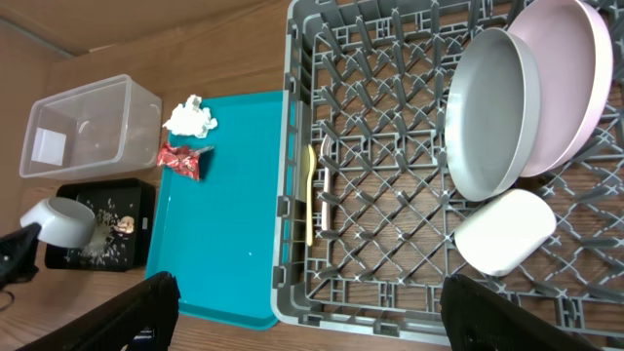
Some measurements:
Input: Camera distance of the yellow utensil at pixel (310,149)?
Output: Approximately 50.7 centimeters
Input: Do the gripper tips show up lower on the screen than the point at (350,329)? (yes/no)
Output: No
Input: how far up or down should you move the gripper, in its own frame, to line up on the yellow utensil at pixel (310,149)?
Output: Down by 10.4 centimeters
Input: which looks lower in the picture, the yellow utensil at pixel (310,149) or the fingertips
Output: The fingertips
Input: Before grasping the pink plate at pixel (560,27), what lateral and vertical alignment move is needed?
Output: Right by 24.6 centimeters, then up by 7.4 centimeters
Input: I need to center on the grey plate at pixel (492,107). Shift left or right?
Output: Right
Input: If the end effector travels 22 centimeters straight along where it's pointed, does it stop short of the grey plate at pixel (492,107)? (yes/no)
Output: Yes
